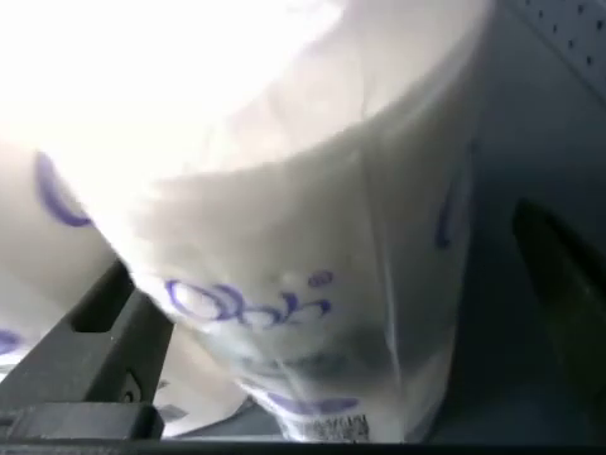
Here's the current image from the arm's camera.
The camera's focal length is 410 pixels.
From the viewpoint of this photo, point (x=494, y=152) is 26.7 centimeters away.
Point (x=499, y=307) and point (x=528, y=429) differ in depth, and the closer of them is point (x=528, y=429).
Along the camera's viewing axis, point (x=475, y=368) is 18.7 centimeters out.
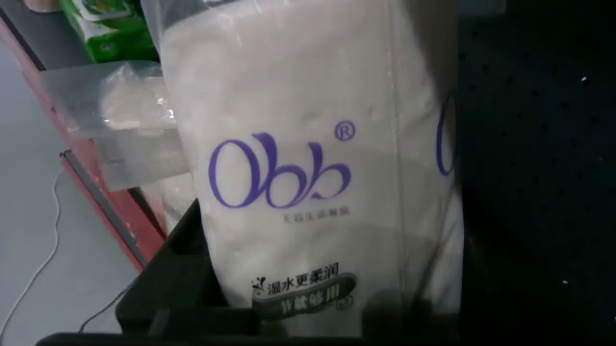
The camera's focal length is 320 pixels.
From the viewpoint of this photo, point (x=32, y=32) is 60.5 centimeters away.
Point (x=47, y=166) and point (x=48, y=286) differ in depth, and the closer of them is point (x=48, y=286).
Along the camera's viewing axis, point (x=43, y=42) is 58.4 centimeters out.
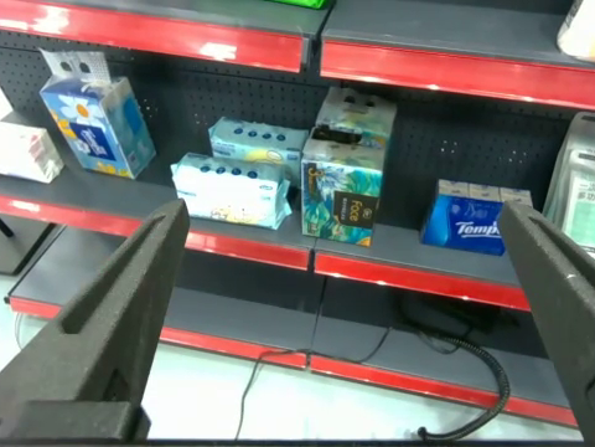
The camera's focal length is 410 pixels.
From the viewpoint of this photo, point (x=357, y=343) is 97.7 centimeters away.
Point (x=417, y=313) and point (x=348, y=174) differ in depth, and the closer of them is point (x=348, y=174).
Along the camera's viewing axis, point (x=450, y=397) is 94.2 centimeters out.
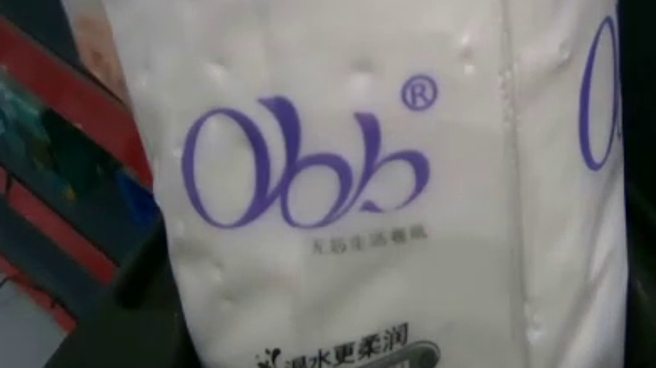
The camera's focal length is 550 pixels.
From the viewpoint of this photo, point (x=343, y=313) is 7.4 centimeters away.
Point (x=195, y=365) and point (x=9, y=333) differ in depth, and the closer of them is point (x=195, y=365).
Along the camera's viewing axis, point (x=115, y=340) is 7.9 centimeters out.
